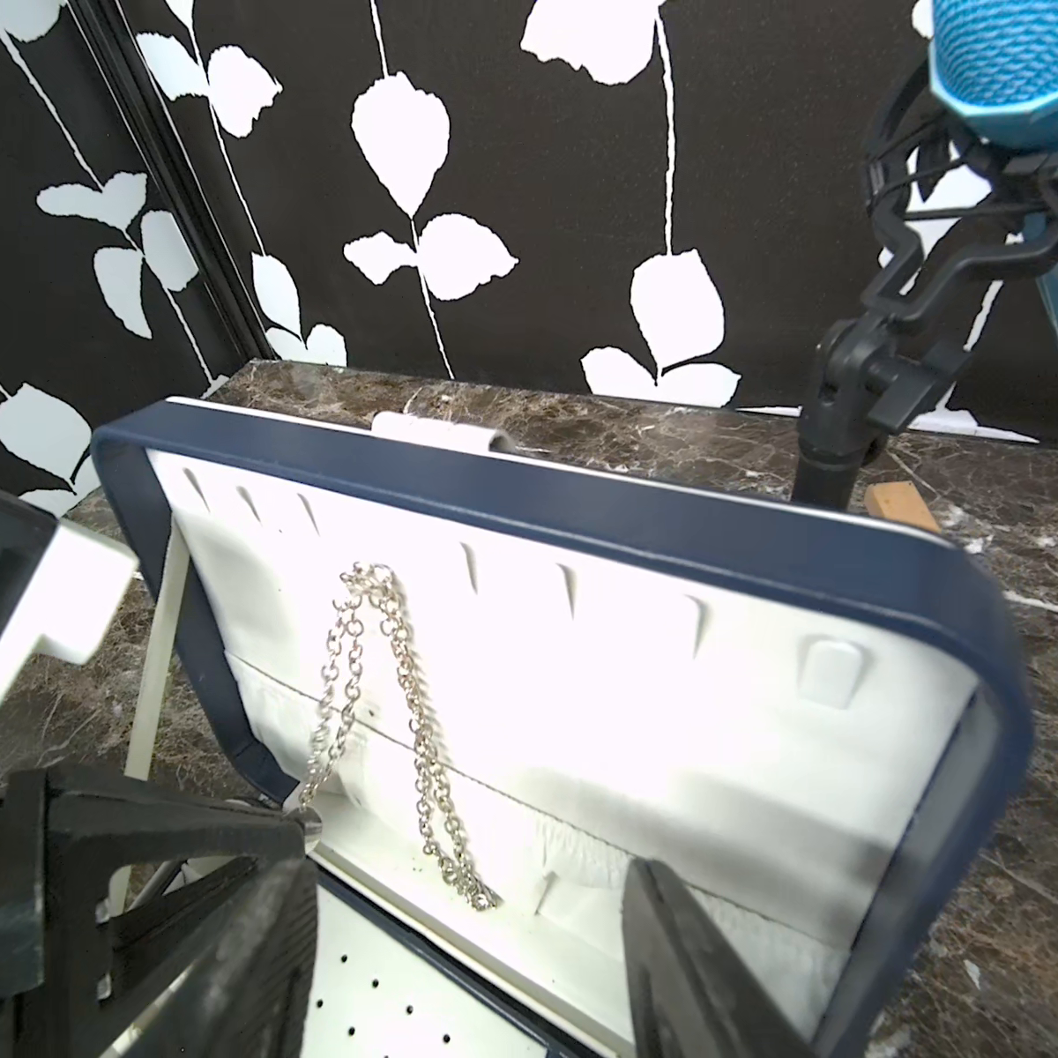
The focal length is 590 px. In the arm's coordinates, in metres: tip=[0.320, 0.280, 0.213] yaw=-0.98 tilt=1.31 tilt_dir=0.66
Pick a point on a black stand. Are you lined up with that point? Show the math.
Black stand: at (837, 410)
Spot straight below the gripper: below the image
Gap right in the image ≈ 0.112 m
Gap up in the image ≈ 0.124 m
Image right, in the arm's axes = (cos(yaw), sin(yaw)) = (cos(-0.98), sin(-0.98)) = (0.557, -0.830)
Image up, in the arm's axes = (-sin(yaw), cos(yaw)) = (0.830, 0.557)
Move = gap right · image right + gap up · image up = 0.112 · (0.557, -0.830) + 0.124 · (0.830, 0.557) = (0.165, -0.024) m
Target = tip + move = (0.320, 0.280) + (0.165, -0.024) = (0.485, 0.256) m
Length of the move = √(0.165² + (-0.024)²) = 0.167 m
Lined up (within 0.02 m)? 0.167 ≥ 0.02, so no
